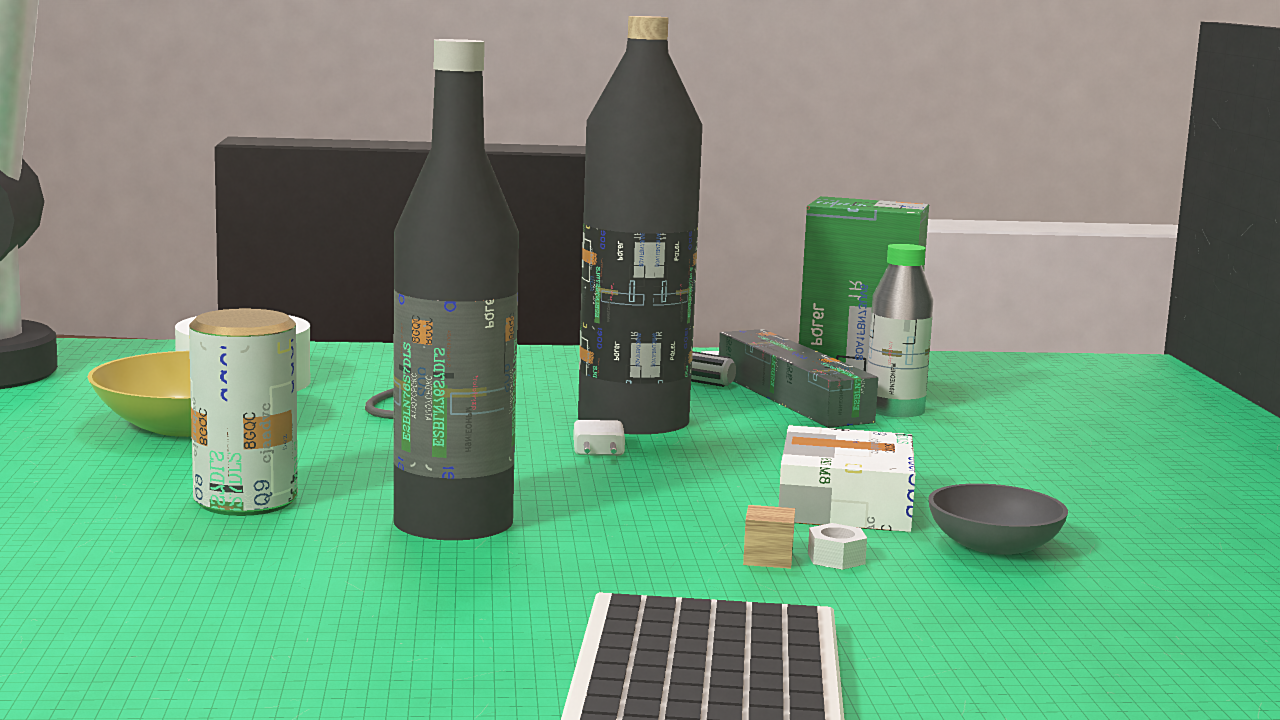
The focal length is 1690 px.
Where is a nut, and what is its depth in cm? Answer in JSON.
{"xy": [837, 546], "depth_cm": 101.3}
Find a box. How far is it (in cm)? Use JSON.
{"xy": [848, 478], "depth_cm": 108.4}
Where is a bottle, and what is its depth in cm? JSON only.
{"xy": [901, 333], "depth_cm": 135.2}
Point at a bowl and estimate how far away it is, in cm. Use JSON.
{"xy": [997, 511], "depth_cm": 109.9}
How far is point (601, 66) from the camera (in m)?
4.128
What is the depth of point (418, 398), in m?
1.025
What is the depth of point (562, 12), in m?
4.103
